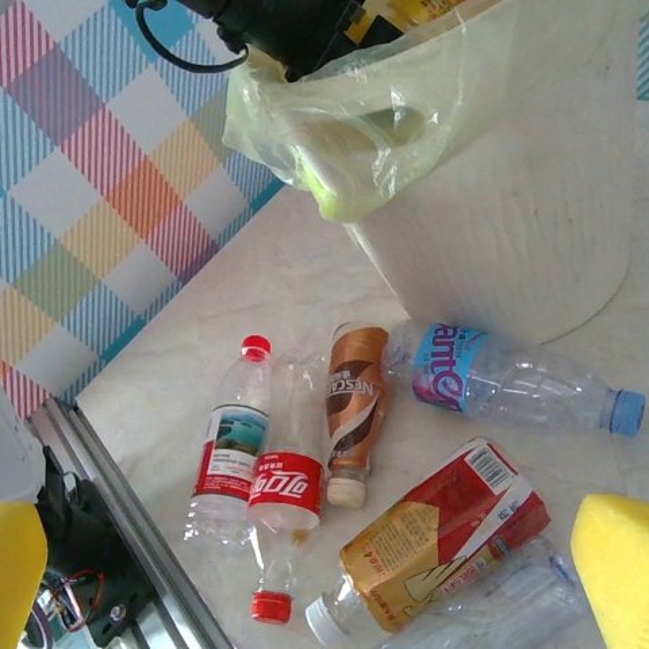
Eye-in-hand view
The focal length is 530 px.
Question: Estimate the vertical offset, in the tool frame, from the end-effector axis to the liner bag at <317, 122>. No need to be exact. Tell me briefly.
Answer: That's 4 cm up, gripper frame.

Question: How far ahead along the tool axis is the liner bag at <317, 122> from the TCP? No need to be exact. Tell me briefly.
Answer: 26 cm ahead.

